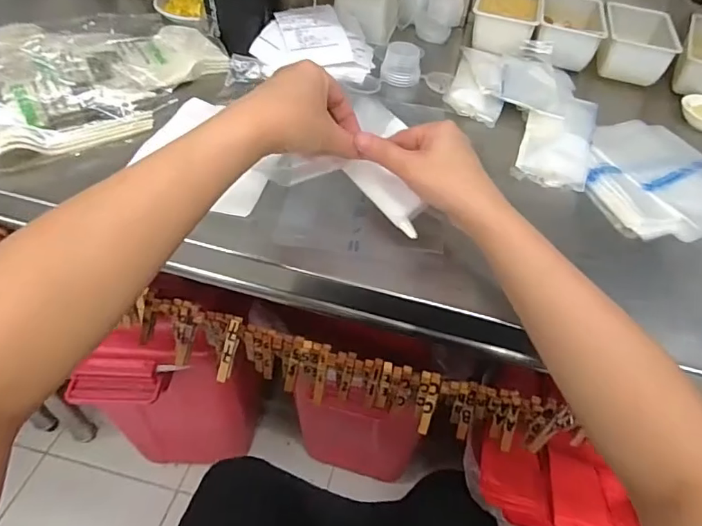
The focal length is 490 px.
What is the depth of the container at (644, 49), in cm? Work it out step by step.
Edge pixels: (604, 39), (679, 53)
Physical span ≈ 10.9 cm
Span in pixels = √((679 - 604)² + (53 - 39)²) = 76 px
Depth = focal length × physical span / span in pixels = 490 × 10.9 / 76 = 70.3 cm
